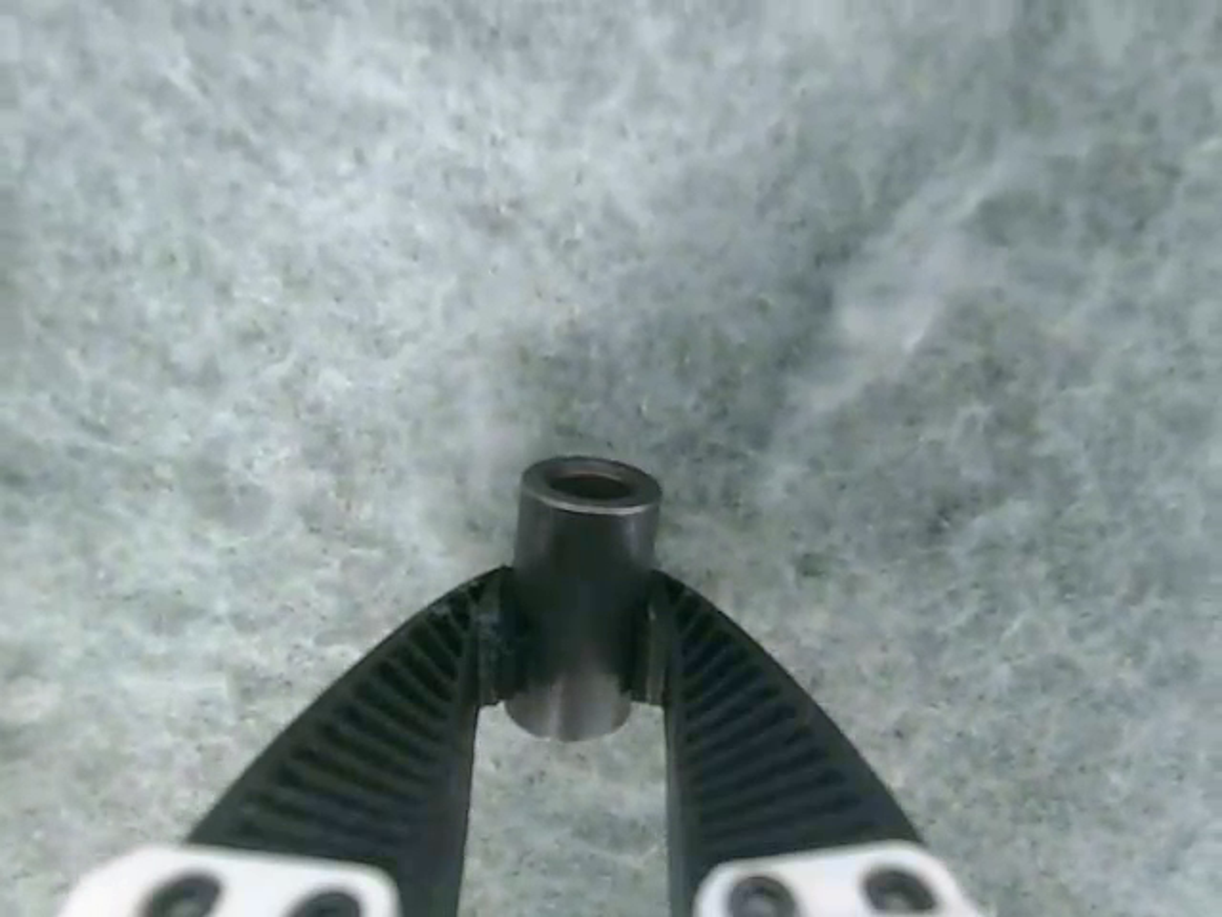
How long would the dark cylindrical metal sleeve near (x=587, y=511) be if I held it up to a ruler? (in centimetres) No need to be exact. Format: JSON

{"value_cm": 4}

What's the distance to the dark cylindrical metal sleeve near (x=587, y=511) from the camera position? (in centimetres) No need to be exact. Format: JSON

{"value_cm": 11}

